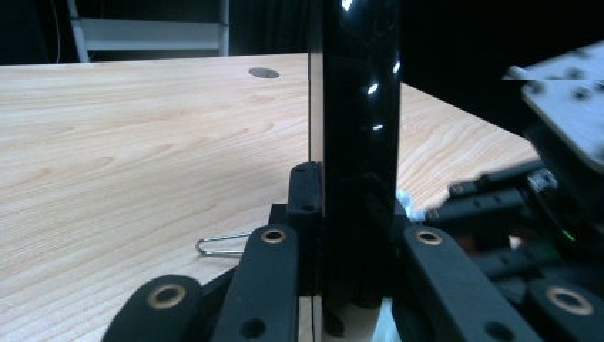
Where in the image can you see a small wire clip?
(221, 242)

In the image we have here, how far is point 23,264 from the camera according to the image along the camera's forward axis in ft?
0.564

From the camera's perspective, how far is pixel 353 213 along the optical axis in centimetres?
6.5

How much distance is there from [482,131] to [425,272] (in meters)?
0.471

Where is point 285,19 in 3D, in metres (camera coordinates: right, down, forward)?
(-0.112, -1.014, 2.050)

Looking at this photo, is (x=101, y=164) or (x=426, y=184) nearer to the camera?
(x=101, y=164)

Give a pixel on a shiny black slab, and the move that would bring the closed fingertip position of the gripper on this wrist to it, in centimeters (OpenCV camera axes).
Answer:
(359, 143), offset (0.2, -1.3, -5.2)

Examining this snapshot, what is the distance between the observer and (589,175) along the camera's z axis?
118mm

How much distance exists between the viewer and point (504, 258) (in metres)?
0.141

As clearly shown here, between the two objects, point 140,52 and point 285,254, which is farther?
point 140,52

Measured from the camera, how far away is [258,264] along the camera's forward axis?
2.50 inches

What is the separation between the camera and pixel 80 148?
0.263m

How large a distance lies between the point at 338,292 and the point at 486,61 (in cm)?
81.0

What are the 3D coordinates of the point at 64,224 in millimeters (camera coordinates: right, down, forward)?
(-153, 34, 198)

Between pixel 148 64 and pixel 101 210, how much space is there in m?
0.305

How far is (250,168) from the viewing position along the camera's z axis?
0.282 metres

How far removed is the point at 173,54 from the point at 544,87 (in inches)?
77.98

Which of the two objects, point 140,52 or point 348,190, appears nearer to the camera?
point 348,190

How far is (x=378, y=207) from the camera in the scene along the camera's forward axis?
0.065 meters
